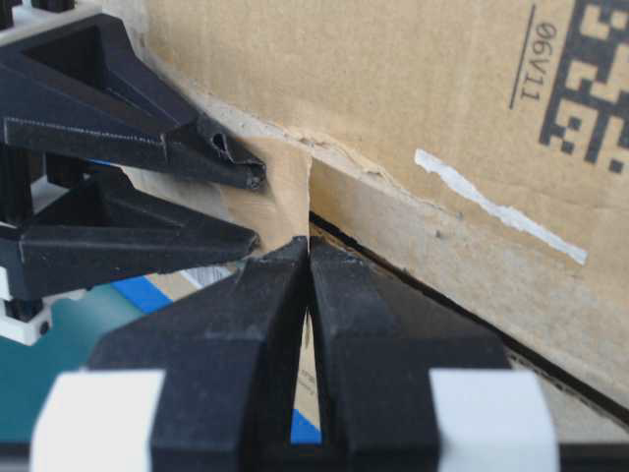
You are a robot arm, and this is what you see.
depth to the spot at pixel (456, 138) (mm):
120
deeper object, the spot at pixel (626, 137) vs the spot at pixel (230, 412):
spot at pixel (626, 137)
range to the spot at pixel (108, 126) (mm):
156
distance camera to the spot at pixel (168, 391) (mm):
65
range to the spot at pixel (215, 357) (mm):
70
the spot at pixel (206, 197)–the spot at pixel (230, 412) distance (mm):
146
